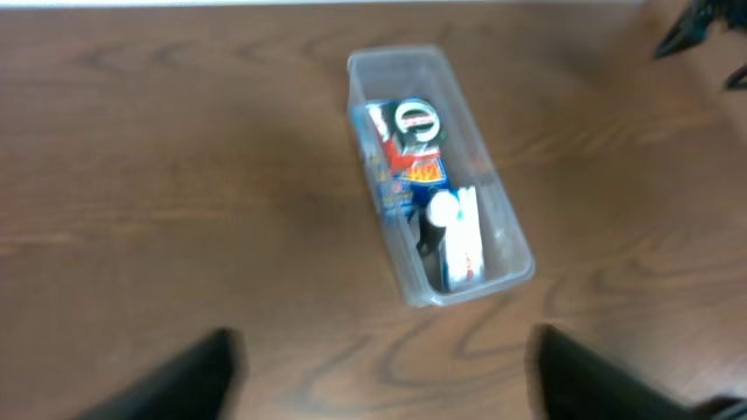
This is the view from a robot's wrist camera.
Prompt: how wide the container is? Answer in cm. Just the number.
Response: 14.8

